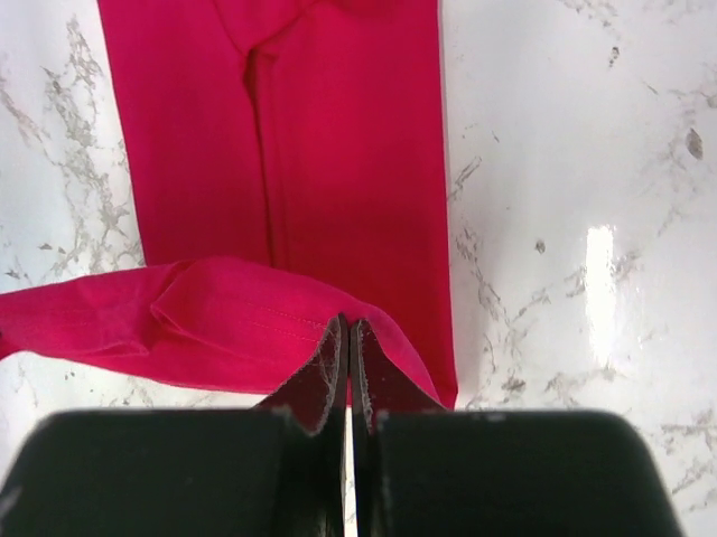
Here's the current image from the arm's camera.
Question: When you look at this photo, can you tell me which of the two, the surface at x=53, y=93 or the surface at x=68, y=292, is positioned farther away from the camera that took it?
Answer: surface at x=53, y=93

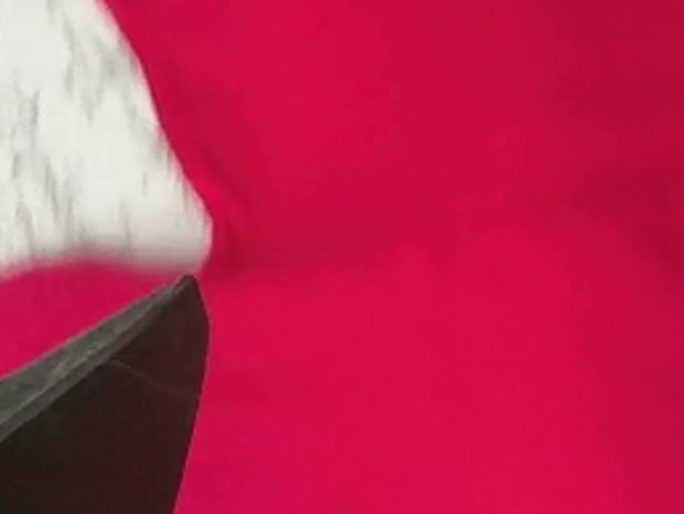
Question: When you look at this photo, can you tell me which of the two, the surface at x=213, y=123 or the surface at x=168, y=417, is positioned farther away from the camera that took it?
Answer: surface at x=213, y=123

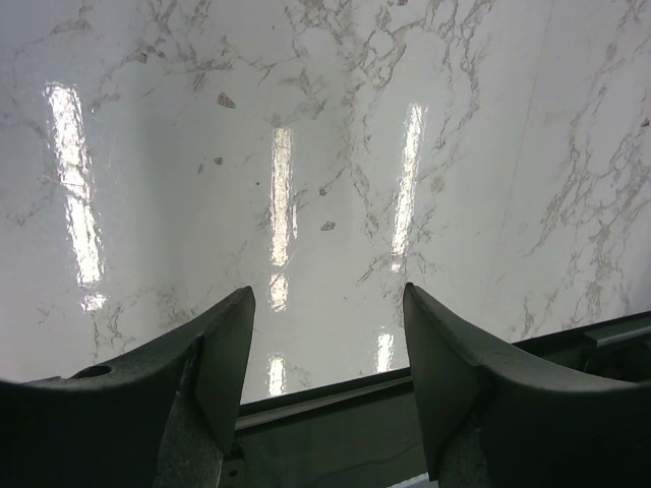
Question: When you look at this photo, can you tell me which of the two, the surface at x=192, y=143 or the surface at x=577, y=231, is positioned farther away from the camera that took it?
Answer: surface at x=577, y=231

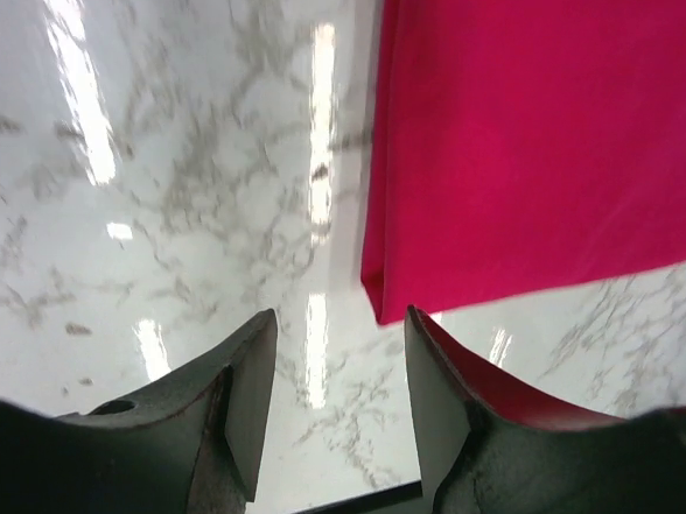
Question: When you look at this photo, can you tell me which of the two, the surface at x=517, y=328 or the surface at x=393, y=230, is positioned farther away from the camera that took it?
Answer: surface at x=517, y=328

